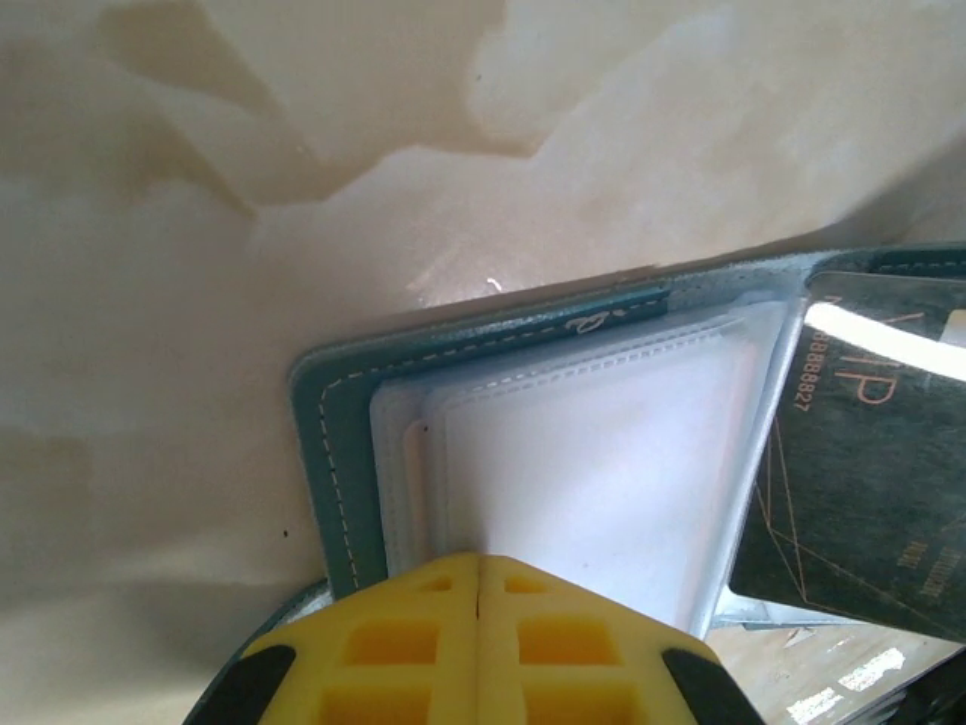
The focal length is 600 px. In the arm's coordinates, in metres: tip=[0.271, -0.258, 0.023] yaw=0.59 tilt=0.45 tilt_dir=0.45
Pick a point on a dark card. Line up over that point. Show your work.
Dark card: pixel (861, 468)
Spot straight below the gripper: (450, 538)
Gap right in the picture ≈ 0.070 m
Gap up in the picture ≈ 0.009 m
Picture right, in the arm's axes = (cos(yaw), sin(yaw)) = (cos(0.59), sin(0.59)) = (0.831, 0.556)
Picture up, in the arm's axes = (-sin(yaw), cos(yaw)) = (-0.556, 0.831)
Move = gap right * picture right + gap up * picture up = 0.070 * (0.831, 0.556) + 0.009 * (-0.556, 0.831) = (0.053, 0.046) m
New position = tip + move = (0.271, -0.258) + (0.053, 0.046) = (0.324, -0.212) m
Distance to move = sqrt(0.053^2 + 0.046^2) = 0.070 m
Lined up before moving (within 0.02 m)? 0.070 >= 0.02, so no
